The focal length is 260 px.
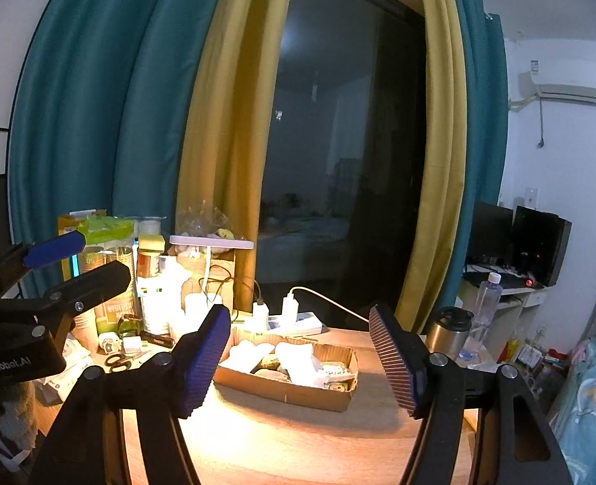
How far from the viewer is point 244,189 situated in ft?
2.297

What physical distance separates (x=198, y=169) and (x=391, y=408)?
0.734 metres

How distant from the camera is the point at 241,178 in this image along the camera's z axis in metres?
0.703

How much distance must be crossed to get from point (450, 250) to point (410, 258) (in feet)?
0.627

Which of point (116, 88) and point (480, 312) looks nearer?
point (480, 312)

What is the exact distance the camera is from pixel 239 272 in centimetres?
74.4

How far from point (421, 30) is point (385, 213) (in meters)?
1.100

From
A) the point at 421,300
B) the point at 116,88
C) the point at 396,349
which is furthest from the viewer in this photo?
the point at 421,300

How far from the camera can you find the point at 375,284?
1.152 metres

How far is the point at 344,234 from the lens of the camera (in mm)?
1139

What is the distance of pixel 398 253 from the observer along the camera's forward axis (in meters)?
1.112

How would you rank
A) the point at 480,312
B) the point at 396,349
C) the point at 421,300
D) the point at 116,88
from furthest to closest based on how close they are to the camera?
the point at 421,300 → the point at 116,88 → the point at 480,312 → the point at 396,349

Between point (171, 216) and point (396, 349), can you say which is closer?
point (396, 349)

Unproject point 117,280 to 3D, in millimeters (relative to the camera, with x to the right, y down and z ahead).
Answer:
(-98, 21, 116)

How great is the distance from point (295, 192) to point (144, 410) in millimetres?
1035

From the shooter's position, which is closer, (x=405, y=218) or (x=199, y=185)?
(x=199, y=185)

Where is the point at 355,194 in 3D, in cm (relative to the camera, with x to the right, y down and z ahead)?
(26.1, -21.5, 114.3)

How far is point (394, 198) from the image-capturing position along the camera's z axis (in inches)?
45.41

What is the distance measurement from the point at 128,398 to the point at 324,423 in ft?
1.363

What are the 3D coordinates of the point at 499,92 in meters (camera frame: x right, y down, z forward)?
(1.252, -0.921, 1.047)

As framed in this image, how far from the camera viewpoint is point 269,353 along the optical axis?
0.477 metres

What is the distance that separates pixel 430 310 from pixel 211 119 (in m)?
1.126

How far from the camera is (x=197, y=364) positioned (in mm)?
84
